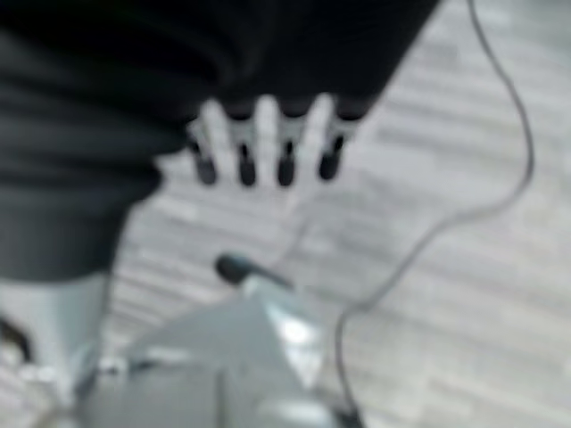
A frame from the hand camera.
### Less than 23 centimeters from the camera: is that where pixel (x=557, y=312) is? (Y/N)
N.

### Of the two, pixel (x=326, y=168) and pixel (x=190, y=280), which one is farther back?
Given pixel (x=326, y=168) and pixel (x=190, y=280), the farther one from the lens is pixel (x=190, y=280).

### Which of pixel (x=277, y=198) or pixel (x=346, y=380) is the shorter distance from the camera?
Looking at pixel (x=277, y=198) and pixel (x=346, y=380), the camera sits closer to pixel (x=346, y=380).

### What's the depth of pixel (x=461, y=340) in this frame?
The distance between the lens and pixel (x=461, y=340) is 57.7 centimeters.

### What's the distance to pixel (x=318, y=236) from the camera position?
The distance between the lens and pixel (x=318, y=236) is 64.8 centimeters.

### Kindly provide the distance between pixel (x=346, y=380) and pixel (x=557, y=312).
Straight-line distance, pixel (x=346, y=380) to pixel (x=557, y=312): 45.5 centimeters.

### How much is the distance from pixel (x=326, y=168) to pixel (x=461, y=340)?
The distance of pixel (x=326, y=168) from pixel (x=461, y=340) is about 60.9 centimeters.

